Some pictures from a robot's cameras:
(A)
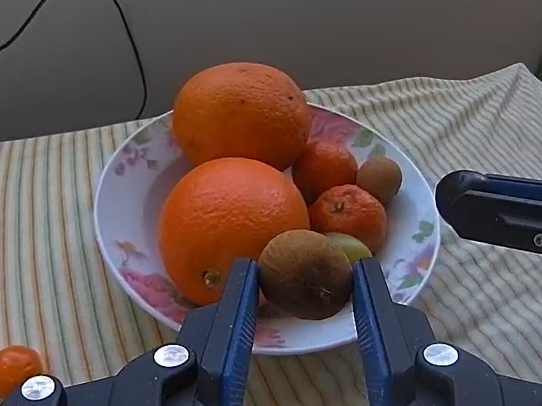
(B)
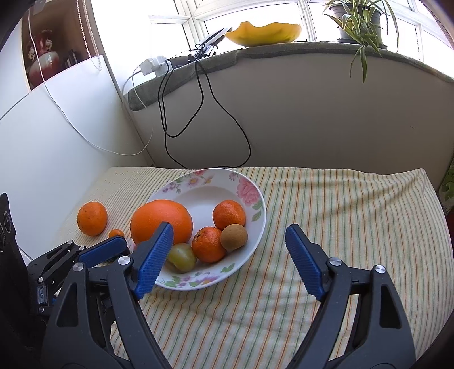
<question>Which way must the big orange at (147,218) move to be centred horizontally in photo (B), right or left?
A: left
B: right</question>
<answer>B</answer>
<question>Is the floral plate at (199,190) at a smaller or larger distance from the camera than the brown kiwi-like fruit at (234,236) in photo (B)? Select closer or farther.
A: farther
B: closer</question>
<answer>A</answer>
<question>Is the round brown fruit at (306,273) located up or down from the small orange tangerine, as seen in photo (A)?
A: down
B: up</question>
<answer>B</answer>
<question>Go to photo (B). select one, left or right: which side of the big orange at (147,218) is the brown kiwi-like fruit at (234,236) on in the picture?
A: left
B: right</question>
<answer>B</answer>
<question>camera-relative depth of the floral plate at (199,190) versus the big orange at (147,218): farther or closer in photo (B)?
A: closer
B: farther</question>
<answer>B</answer>
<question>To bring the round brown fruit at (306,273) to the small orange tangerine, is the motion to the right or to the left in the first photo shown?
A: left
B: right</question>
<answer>A</answer>
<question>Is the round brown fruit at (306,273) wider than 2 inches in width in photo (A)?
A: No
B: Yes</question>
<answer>A</answer>
